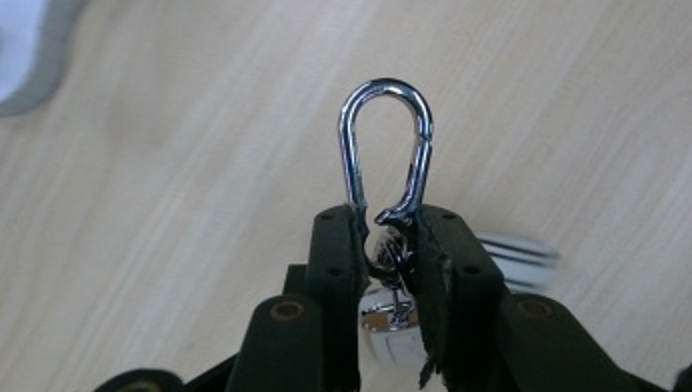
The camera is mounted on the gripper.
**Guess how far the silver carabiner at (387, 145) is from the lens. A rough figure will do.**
Approximately 18 cm

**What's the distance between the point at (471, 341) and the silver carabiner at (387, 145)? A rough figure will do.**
Approximately 12 cm

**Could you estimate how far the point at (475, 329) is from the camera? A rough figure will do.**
Approximately 8 cm

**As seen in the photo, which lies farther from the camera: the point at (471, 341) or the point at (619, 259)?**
The point at (619, 259)

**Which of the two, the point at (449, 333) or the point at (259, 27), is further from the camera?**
The point at (259, 27)

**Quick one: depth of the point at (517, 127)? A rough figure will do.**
Approximately 18 cm

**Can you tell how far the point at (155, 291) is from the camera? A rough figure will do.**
Approximately 19 cm

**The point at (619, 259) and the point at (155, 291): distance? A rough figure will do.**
Approximately 20 cm

